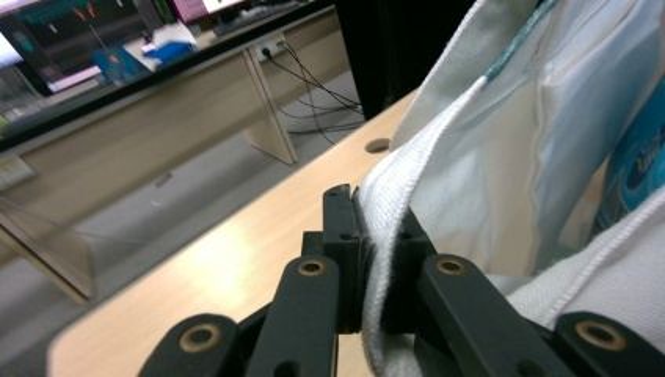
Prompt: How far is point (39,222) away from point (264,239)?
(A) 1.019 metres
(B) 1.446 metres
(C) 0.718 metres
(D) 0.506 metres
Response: B

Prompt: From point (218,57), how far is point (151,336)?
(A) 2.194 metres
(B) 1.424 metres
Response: B

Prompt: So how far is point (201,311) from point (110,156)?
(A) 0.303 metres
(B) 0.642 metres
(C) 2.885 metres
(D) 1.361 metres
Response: D

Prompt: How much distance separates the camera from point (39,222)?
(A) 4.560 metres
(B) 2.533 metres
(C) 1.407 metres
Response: C

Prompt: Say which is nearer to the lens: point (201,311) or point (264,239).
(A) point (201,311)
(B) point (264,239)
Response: A

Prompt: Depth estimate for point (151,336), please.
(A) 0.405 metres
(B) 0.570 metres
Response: A

